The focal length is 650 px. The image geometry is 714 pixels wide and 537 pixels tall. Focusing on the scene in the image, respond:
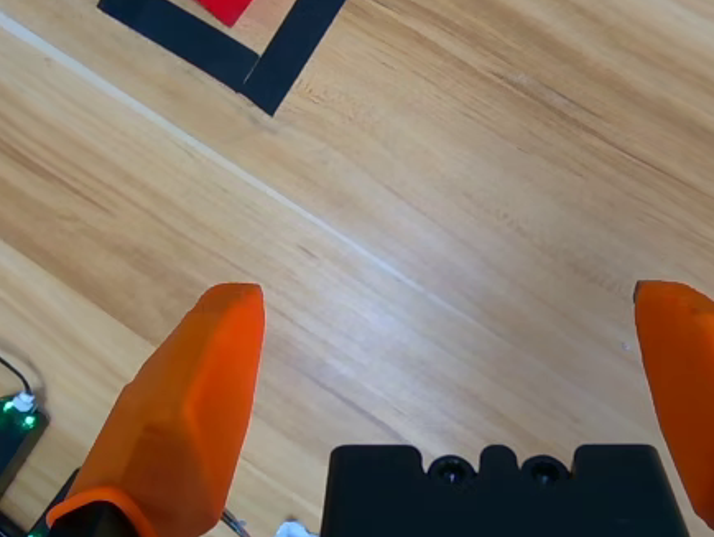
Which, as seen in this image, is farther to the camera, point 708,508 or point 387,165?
point 387,165

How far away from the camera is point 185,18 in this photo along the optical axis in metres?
0.31

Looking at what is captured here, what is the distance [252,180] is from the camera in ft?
0.98

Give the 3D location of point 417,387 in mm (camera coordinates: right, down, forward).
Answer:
(27, 53, 285)

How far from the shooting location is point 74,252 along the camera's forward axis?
12.52 inches

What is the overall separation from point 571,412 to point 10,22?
1.045ft

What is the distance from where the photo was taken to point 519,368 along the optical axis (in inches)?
10.84

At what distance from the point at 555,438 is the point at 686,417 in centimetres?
16.2

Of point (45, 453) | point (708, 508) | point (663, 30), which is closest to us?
point (708, 508)

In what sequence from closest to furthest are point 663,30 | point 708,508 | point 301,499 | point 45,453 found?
point 708,508, point 663,30, point 301,499, point 45,453

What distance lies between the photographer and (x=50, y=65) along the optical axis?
320 millimetres

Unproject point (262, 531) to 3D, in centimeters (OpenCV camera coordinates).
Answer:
(-4.3, 12.0, 30.0)

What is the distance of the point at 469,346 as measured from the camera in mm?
280

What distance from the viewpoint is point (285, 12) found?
29.6cm

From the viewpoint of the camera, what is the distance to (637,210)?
0.867ft

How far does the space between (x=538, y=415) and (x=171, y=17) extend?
0.807 feet

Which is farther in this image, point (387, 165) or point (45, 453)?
point (45, 453)

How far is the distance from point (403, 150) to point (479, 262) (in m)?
0.06

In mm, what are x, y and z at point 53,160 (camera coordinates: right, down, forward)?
(-143, -51, 320)

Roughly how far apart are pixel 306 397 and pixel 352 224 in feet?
0.26

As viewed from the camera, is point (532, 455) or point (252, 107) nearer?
point (532, 455)

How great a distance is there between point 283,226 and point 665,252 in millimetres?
168

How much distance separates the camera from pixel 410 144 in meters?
0.28
